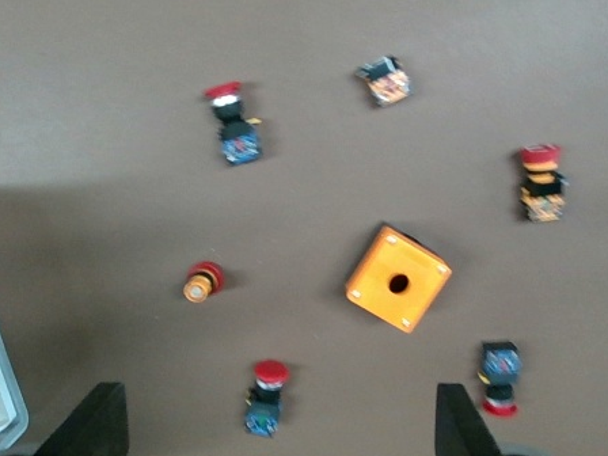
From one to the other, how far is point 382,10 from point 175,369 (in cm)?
44.8

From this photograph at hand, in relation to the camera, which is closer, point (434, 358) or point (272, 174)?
point (272, 174)

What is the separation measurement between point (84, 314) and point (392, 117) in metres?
0.401

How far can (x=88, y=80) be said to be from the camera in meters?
0.541

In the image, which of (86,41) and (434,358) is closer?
(86,41)

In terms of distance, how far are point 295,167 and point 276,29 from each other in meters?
0.139

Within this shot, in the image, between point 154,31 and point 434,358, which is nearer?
point 154,31

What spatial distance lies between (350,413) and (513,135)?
0.360 meters

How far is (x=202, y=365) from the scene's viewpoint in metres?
0.605

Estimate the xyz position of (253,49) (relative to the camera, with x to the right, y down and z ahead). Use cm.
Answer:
(-5.1, -17.9, 52.7)

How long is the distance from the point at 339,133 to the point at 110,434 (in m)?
0.437

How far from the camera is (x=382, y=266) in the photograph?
506 millimetres

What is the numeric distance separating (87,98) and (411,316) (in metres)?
0.397

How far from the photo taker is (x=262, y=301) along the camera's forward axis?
0.585 meters

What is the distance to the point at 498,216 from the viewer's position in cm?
55.4

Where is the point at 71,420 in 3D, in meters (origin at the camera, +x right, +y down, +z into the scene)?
(-0.056, 0.046, 0.129)

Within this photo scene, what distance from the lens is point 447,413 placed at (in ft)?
0.444

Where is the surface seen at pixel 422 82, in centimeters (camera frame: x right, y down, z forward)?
(12.1, -14.8, 52.7)

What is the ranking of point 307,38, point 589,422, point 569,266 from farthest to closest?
1. point 589,422
2. point 569,266
3. point 307,38

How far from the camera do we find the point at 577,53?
20.27 inches

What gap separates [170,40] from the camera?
52.9 cm

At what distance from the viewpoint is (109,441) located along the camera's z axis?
14.1 centimetres

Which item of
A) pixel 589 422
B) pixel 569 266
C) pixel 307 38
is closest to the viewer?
pixel 307 38
